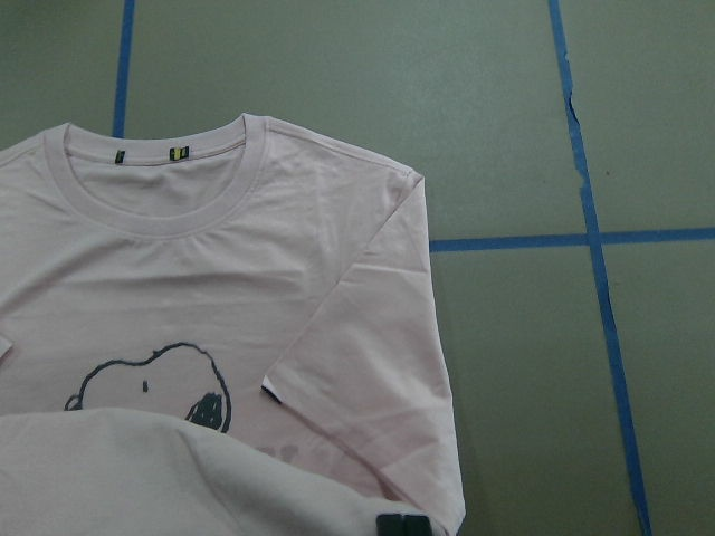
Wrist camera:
Range to the spot at pixel x=542, y=209, in inches? No need to be exact.
17
depth from camera for the spot at pixel x=129, y=341
Use inches. No need to be exact.
15
So how far away from us is the spot at pixel x=89, y=514 in this picture, in inches? No need to be exact.
11
quick q: the spot at pixel x=5, y=373 under 30 inches from the cam? (yes/no)
Yes
distance from camera to the spot at pixel x=241, y=87, in inches? No need to be exact.
18
